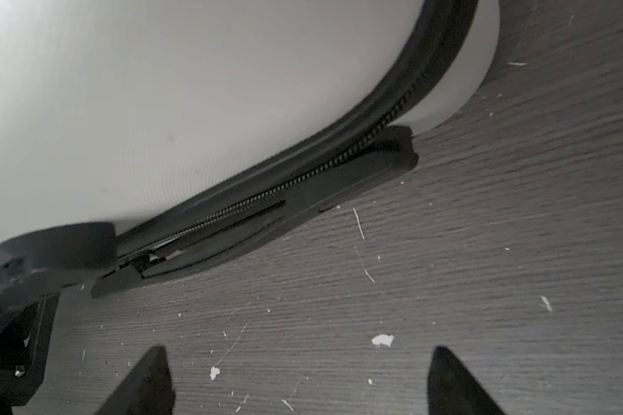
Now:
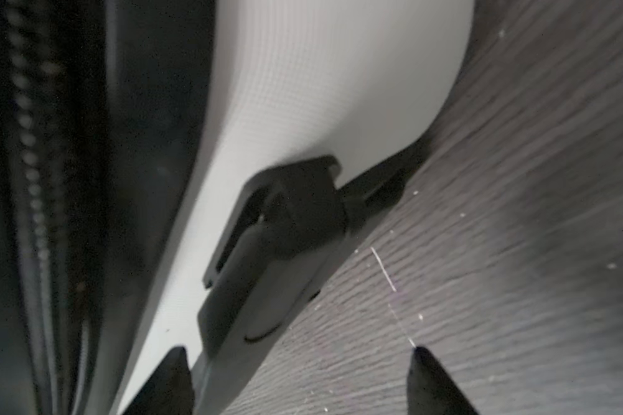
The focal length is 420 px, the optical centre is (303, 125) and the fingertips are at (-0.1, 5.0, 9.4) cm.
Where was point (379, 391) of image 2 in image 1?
[326, 300]
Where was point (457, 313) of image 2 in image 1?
[407, 259]
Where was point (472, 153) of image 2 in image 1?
[450, 172]
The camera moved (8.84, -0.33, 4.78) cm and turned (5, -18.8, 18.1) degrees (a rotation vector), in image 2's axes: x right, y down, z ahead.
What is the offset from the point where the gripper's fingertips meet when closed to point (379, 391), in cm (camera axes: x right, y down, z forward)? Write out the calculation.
In image 1: (326, 300)
Lens distortion: small
Corrected for the turn = (326, 300) rotated by (-5, 18.8, -18.1) degrees = (544, 323)
Disparity in x = 544 - 379 = 165 px
Pixels from centre = 544 - 303 = 241 px
Depth = (focal length * move right - pixels from centre * move ahead) / disparity = (420 * 8.84 - 241 * 4.78) / 165 = (3712.8 - 1151.98) / 165 = 2560.82 / 165 = 15.5 cm
Right of the camera ≈ 2.8 cm
Down from the camera ≈ 9.2 cm
From the fingertips = (right, down, depth) - fingertips = (2.8, 9.2, 15.5) - (-0.1, 5.0, 9.4) = (2.9, 4.2, 6.1) cm
Between the fingers? no
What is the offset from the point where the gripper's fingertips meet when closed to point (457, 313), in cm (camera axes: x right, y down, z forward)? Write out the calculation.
In image 1: (407, 259)
Lens distortion: small
Corrected for the turn = (407, 259) rotated by (-5, 18.8, -18.1) degrees = (631, 256)
Disparity in x = 631 - 457 = 174 px
Pixels from centre = 631 - 303 = 328 px
Depth = (focal length * move right - pixels from centre * move ahead) / disparity = (420 * 8.84 - 328 * 4.78) / 174 = (3712.8 - 1567.84) / 174 = 2144.96 / 174 = 12.3 cm
Right of the camera ≈ 4.5 cm
Down from the camera ≈ 5.2 cm
From the fingertips = (right, down, depth) - fingertips = (4.5, 5.2, 12.3) - (-0.1, 5.0, 9.4) = (4.6, 0.2, 2.9) cm
Between the fingers? no
